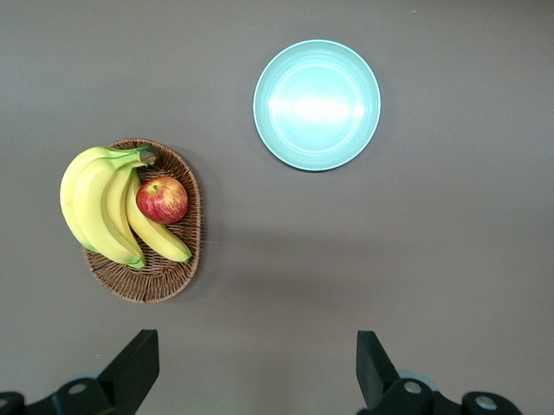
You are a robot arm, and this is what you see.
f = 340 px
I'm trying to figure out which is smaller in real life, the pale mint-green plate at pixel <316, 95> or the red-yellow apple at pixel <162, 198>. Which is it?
The red-yellow apple
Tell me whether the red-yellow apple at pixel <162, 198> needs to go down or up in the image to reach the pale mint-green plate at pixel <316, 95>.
Up
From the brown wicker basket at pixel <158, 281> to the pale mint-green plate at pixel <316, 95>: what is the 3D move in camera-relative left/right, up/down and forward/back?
Right 27.3 cm / up 31.0 cm / back 5.6 cm
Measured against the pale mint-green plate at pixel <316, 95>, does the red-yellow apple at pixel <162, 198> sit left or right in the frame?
Left
